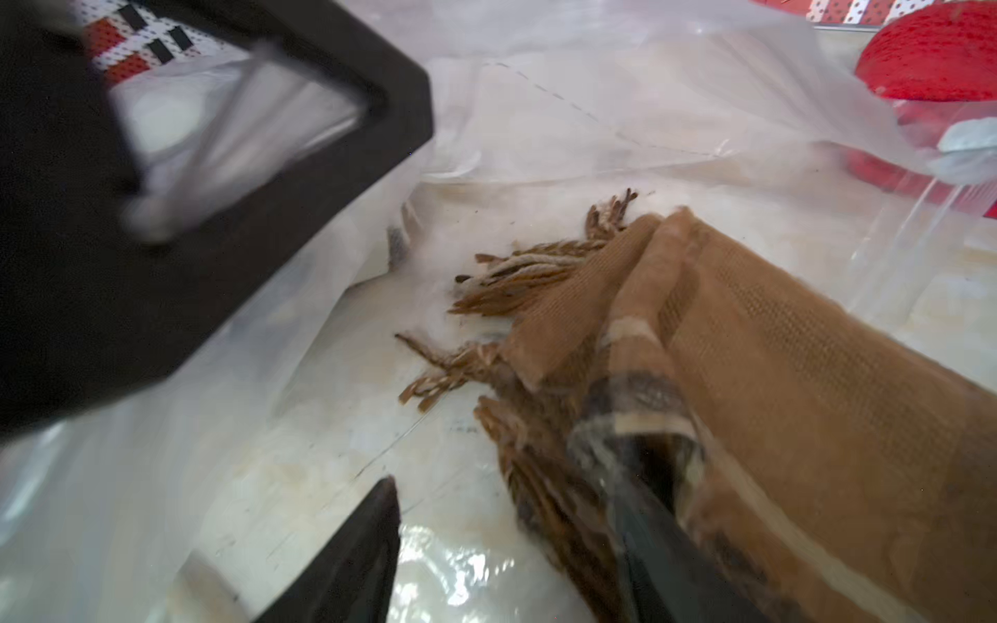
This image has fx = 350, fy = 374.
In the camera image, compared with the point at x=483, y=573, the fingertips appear higher.
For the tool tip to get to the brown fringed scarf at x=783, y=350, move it 98 millimeters right, 20 millimeters up and 41 millimeters forward.
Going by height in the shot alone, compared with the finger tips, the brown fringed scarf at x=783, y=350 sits higher.
